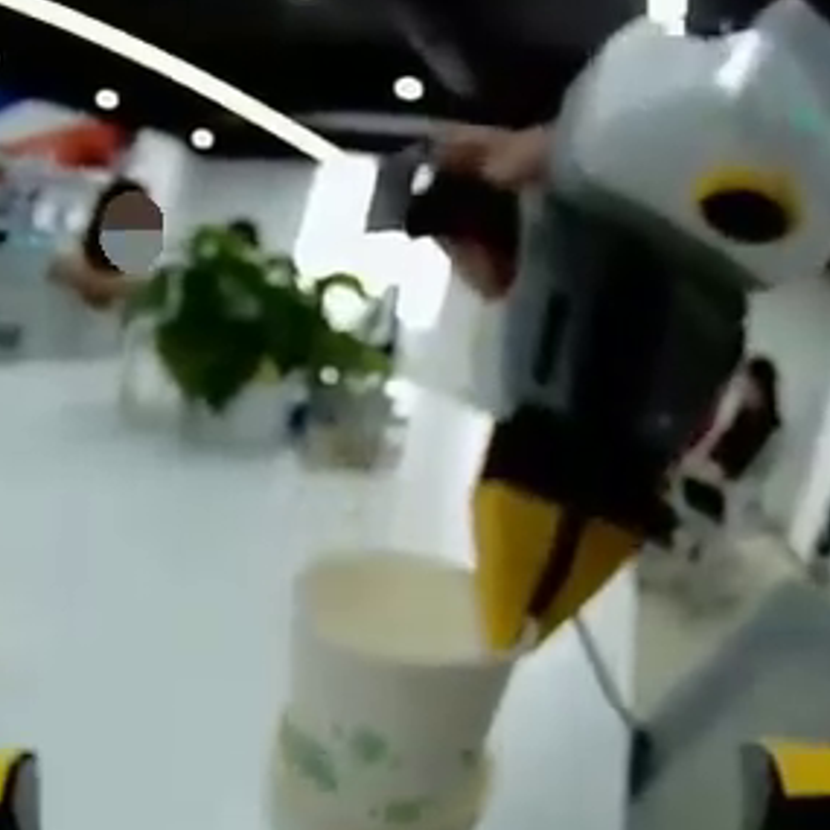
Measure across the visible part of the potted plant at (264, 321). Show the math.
True size ≈ 29.8 cm
Edges: (167, 371), (354, 277)
Size in the image = √((354 − 167)² + (371 − 277)²) = 209 px
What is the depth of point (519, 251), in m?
0.16
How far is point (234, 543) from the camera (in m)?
0.56
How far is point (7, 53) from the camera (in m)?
3.33
